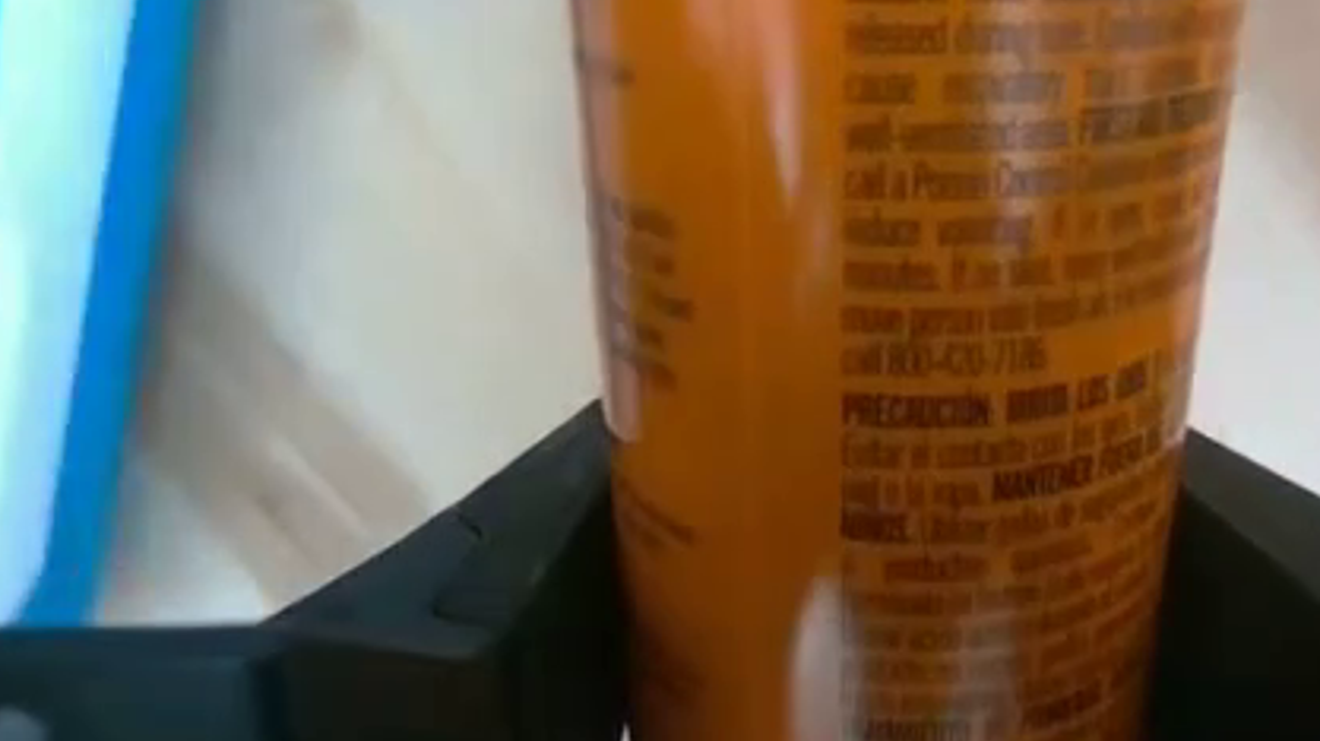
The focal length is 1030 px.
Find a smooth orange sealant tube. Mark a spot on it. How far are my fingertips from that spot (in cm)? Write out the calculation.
Where the fingertips would meet: pixel (866, 416), depth ≈ 10.9 cm
Smooth orange sealant tube: pixel (878, 207), depth ≈ 5.6 cm
Forward = object depth − fingertip depth = 5.6 − 10.9 = -5.3 cm
Right of the fingertips ≈ -0.4 cm
Down from the fingertips ≈ -2.0 cm
Straight-line distance = √(forward² + right² + down²) = √((-5.3)² + (-0.4)² + (-2.0)²) = 5.7 cm
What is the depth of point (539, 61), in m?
0.194
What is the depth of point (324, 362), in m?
0.201
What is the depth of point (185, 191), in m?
0.197
